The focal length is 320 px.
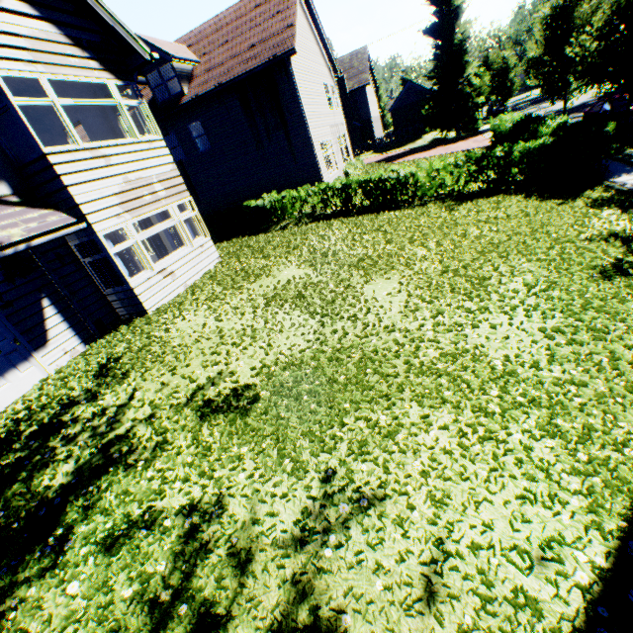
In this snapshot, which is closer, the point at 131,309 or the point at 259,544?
the point at 259,544

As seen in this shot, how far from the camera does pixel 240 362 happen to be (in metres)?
6.14

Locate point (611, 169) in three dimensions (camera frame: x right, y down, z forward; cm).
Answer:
(1104, -549, 1184)

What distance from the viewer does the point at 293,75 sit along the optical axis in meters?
16.1

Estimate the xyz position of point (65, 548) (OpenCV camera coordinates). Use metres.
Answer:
(-2.86, 2.65, 3.61)

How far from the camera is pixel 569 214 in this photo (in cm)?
939

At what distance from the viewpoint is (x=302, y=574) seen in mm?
2971

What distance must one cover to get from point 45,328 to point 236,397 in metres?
5.95

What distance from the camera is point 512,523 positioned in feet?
9.76

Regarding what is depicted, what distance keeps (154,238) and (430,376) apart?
1240 cm

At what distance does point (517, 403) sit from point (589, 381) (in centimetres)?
109

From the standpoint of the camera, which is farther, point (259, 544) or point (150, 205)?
point (150, 205)

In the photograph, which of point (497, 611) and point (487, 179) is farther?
point (487, 179)

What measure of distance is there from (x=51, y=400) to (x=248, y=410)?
4.60 m

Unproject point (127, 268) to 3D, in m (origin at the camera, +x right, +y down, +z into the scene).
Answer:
(-5.30, -1.34, 8.86)

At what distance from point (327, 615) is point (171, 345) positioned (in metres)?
6.10

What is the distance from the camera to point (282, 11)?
659 inches

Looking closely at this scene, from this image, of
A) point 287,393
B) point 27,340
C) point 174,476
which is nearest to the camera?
point 174,476

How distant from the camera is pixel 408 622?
256 cm

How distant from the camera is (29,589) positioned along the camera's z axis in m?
3.34

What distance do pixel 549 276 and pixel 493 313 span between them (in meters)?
1.91

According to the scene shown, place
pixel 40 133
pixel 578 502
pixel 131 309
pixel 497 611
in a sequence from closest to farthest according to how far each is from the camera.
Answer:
pixel 497 611, pixel 578 502, pixel 131 309, pixel 40 133

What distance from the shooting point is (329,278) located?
8.73 m
